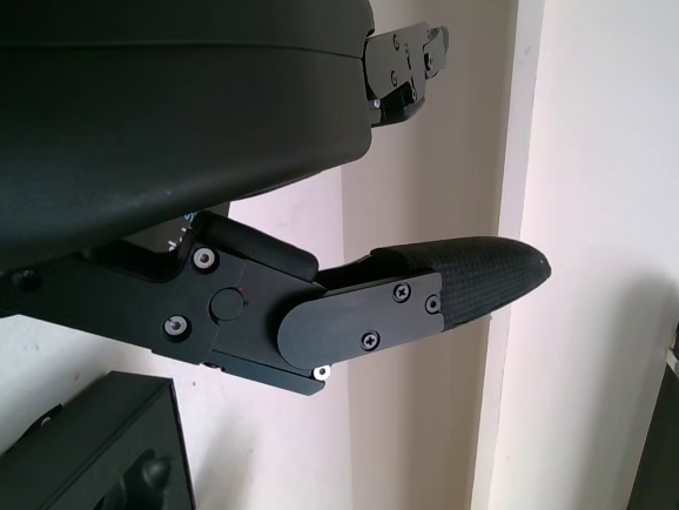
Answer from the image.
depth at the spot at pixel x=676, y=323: 27 cm
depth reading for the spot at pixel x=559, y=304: 27 cm
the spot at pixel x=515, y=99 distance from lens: 22 cm
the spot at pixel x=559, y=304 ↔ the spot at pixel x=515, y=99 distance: 12 cm
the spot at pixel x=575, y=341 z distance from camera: 28 cm
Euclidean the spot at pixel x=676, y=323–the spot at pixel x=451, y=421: 15 cm
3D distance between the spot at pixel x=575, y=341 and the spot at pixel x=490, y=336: 5 cm
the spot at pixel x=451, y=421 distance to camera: 32 cm
